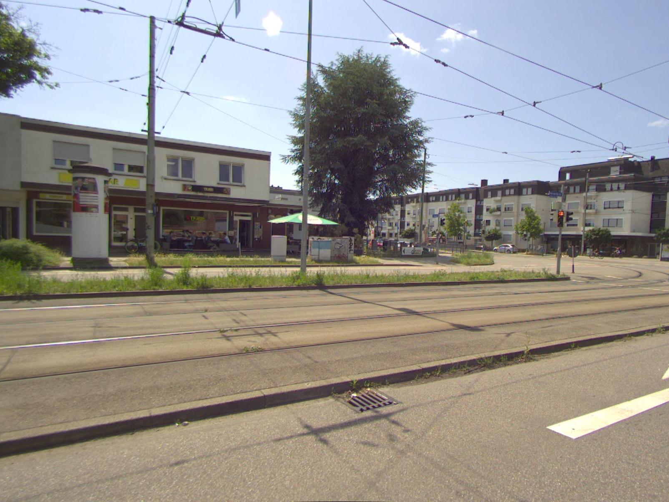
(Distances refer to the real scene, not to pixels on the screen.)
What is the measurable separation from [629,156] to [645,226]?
455 inches

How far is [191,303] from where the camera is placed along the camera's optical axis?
27.4 ft

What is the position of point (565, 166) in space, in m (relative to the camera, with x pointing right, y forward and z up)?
(42.34, 74.76, 14.92)

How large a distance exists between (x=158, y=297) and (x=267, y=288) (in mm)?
2645

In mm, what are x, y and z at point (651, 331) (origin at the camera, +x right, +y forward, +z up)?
(5699, 7272, -1401)

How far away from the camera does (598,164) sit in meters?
69.9

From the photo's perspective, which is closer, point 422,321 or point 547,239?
point 422,321

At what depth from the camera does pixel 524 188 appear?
75.1 meters

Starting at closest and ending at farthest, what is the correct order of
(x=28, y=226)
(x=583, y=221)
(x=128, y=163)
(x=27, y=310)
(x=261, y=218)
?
(x=27, y=310), (x=28, y=226), (x=128, y=163), (x=261, y=218), (x=583, y=221)

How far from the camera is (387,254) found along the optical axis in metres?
30.5

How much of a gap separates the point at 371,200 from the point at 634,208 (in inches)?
1946

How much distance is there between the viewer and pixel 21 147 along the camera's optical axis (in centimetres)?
2237

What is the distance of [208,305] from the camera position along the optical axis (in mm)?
8103

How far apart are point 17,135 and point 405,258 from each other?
2329 centimetres

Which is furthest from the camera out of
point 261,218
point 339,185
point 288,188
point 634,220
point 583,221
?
point 583,221

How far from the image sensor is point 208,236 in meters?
28.0

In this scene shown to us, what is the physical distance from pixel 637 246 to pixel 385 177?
5208cm

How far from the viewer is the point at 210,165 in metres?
27.2

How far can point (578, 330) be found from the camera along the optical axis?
6884 mm

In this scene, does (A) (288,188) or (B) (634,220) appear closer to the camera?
(A) (288,188)

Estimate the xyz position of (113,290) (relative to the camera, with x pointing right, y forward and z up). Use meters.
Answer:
(-4.94, 9.32, -0.86)

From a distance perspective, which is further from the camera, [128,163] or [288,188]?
[288,188]

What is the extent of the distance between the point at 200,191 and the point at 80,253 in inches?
397
